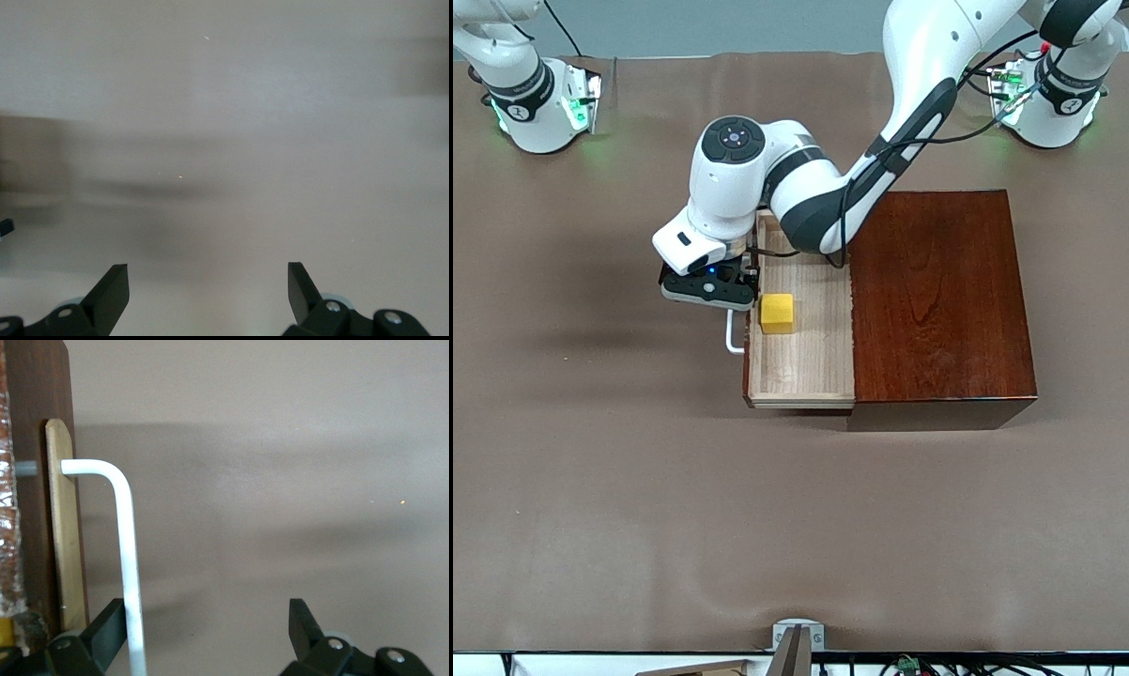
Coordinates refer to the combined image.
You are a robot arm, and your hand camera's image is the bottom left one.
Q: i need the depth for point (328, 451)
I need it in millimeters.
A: About 330 mm.
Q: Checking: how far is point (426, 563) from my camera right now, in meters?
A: About 0.355 m.
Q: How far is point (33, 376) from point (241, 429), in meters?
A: About 0.212 m.
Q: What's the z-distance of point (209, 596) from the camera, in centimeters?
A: About 29.7 cm.
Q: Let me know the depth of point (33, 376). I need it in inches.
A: About 5.1 in.
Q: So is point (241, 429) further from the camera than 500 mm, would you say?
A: No.
